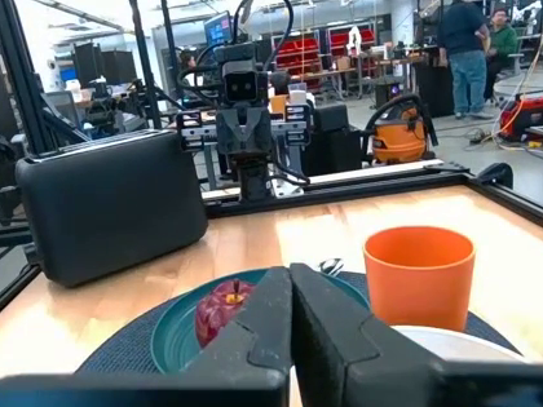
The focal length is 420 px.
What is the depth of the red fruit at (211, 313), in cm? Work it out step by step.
Real span ≈ 5.1 cm
Edges: (195, 331), (241, 282)
Apparent span = √((241 − 195)² + (331 − 282)²) = 67 px
Depth = focal length × real span ÷ apparent span = 420 × 5.1 ÷ 67 = 32.0 cm
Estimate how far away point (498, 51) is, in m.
4.391
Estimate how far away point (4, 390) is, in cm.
3.5
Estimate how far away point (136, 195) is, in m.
0.582
